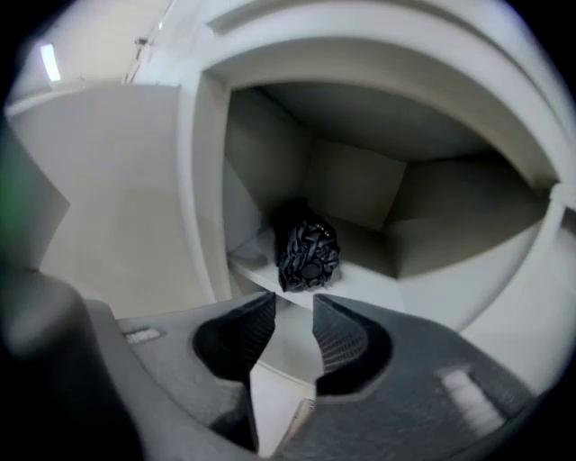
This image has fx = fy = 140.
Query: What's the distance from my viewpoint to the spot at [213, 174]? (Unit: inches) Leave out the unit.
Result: 3.7
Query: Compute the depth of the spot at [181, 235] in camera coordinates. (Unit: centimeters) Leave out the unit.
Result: 11.7
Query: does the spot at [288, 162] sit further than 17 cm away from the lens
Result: Yes
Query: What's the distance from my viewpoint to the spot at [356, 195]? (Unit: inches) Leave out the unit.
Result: 16.3
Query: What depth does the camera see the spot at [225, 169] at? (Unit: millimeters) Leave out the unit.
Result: 151
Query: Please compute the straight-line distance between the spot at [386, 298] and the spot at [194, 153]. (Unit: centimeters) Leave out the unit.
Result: 29.7
